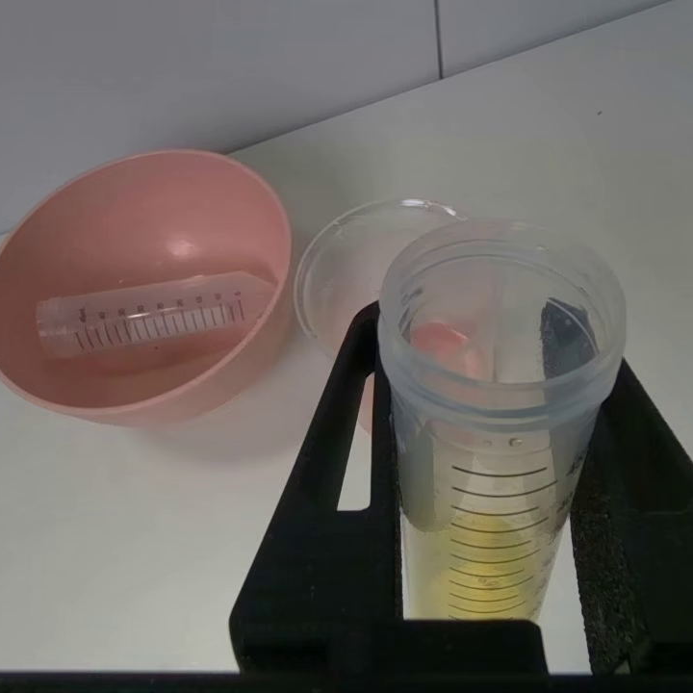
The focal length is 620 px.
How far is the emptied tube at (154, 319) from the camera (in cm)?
32.9
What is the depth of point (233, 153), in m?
0.430
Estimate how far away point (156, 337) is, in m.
0.327
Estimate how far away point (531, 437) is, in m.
0.090
